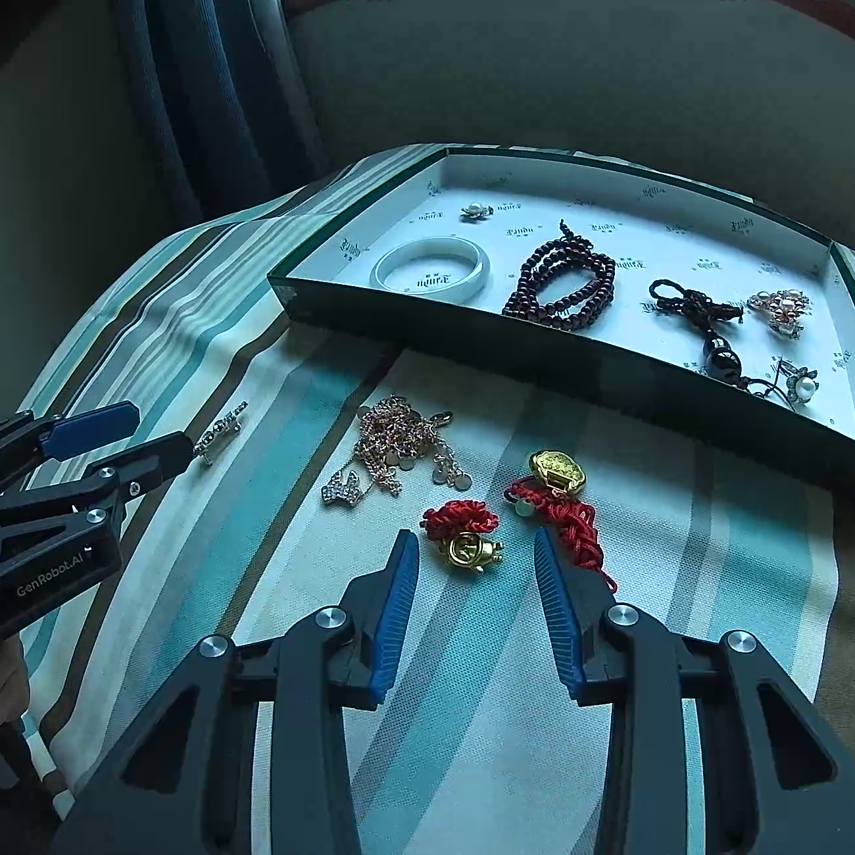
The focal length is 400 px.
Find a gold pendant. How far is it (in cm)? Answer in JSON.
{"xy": [550, 467], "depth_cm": 13.8}
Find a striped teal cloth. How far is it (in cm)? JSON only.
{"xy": [503, 782], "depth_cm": 9.1}
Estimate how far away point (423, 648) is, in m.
0.12
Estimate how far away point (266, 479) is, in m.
0.16
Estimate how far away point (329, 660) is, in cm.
6.7
